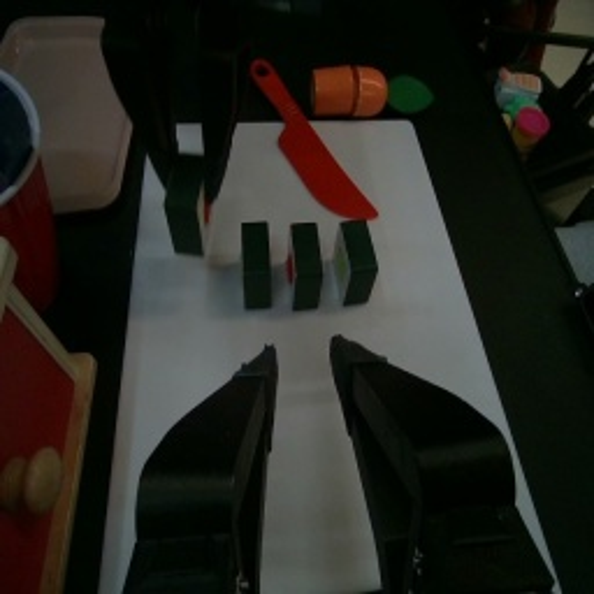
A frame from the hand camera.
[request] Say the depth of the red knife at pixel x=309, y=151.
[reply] Looks like 31.8 cm.
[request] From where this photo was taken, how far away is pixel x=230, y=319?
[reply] I'd estimate 24.9 cm.
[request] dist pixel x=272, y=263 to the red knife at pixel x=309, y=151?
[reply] Around 9.6 cm.
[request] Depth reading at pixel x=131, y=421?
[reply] About 21.7 cm.
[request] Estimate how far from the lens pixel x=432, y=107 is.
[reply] Its depth is about 36.3 cm.
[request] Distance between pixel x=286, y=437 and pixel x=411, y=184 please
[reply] It comes to 19.9 cm.
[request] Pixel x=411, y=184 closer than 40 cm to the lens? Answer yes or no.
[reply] Yes.
